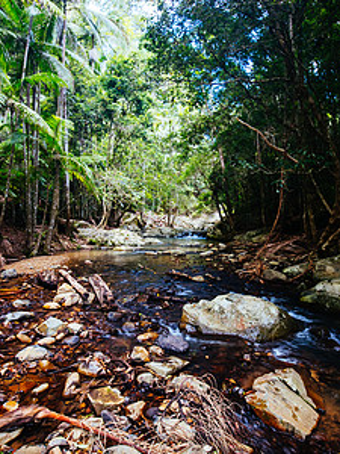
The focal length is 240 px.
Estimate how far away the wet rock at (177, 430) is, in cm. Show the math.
Edge pixels: (153, 424), (195, 430)
Physical size ≈ 33.2 cm
Size in the image = √((195 − 153)² + (430 − 424)²) = 42 px
Depth = focal length × physical size / size in the image = 240 × 33.2 / 42 = 189.7 cm
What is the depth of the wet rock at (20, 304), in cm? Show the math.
Edge pixels: (11, 303), (30, 304)
Physical size ≈ 34.6 cm
Size in the image = √((30 − 11)² + (304 − 303)²) = 19 px
Depth = focal length × physical size / size in the image = 240 × 34.6 / 19 = 437.1 cm
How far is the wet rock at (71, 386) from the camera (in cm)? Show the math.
Edge pixels: (75, 371), (67, 396)
Physical size ≈ 26.6 cm
Size in the image = √((75 − 67)² + (396 − 371)²) = 26 px
Depth = focal length × physical size / size in the image = 240 × 26.6 / 26 = 245.5 cm
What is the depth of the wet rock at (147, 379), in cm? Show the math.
Edge pixels: (136, 378), (157, 378)
Physical size ≈ 22.8 cm
Size in the image = 157 − 136 = 21 px
Depth = focal length × physical size / size in the image = 240 × 22.8 / 21 = 260.6 cm
